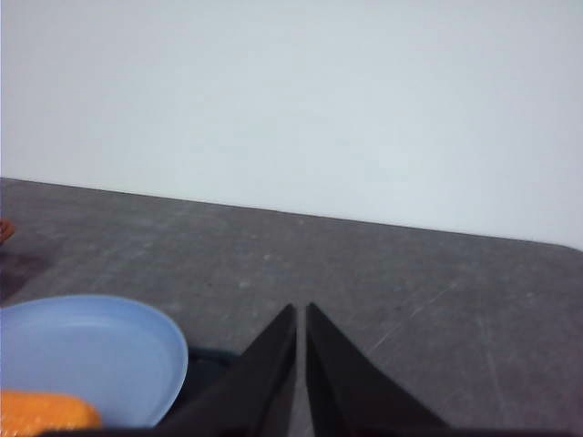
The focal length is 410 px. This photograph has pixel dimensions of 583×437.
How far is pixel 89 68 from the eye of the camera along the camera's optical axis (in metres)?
0.702

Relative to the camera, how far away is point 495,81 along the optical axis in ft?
2.162

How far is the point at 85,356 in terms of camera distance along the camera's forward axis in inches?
13.95

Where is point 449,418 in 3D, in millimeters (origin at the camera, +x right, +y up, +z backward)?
(125, -167, -342)

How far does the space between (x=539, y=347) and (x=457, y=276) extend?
6.23 inches

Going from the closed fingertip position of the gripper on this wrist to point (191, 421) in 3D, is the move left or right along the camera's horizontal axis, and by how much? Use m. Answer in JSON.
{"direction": "left", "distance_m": 0.018}

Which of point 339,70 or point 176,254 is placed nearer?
point 176,254

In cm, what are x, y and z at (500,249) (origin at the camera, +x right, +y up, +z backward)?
(34.5, -5.6, -70.6)

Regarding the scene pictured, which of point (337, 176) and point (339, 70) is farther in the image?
point (337, 176)

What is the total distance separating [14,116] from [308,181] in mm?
540

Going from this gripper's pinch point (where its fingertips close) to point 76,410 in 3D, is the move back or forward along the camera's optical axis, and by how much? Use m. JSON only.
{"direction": "forward", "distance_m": 0.128}

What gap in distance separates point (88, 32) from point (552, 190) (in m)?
0.827

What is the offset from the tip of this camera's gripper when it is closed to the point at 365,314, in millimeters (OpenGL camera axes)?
(76, -83, -352)

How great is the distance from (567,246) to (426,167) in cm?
29.9

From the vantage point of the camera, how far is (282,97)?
27.40 inches

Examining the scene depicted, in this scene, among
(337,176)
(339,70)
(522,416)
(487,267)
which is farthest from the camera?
(337,176)

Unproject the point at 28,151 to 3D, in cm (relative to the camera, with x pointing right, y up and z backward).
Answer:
(-49.7, 12.1, -75.9)

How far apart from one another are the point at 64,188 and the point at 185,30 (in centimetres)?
36.7

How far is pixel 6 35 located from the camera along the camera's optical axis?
69.1cm

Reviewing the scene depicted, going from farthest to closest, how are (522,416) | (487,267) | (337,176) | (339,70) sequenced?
(337,176), (339,70), (487,267), (522,416)

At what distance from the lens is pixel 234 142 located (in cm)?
72.7

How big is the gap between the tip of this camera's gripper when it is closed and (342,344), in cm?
3.1

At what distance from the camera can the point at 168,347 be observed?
0.358 metres

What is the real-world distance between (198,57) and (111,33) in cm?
14.7

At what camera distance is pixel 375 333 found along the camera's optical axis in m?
0.442

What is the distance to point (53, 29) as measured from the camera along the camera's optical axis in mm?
685

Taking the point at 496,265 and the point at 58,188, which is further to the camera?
the point at 58,188
